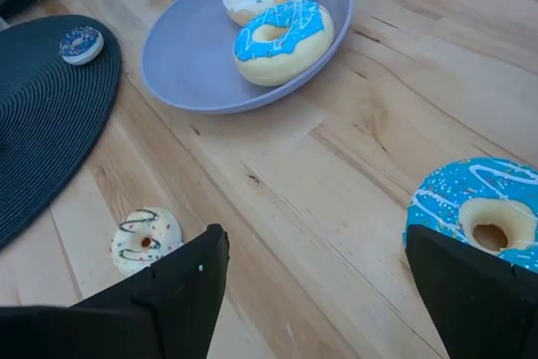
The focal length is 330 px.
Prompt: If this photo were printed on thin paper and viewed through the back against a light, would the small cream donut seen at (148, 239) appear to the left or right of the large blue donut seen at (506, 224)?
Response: Right.

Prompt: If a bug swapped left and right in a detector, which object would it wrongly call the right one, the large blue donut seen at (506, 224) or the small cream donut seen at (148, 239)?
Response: The small cream donut.

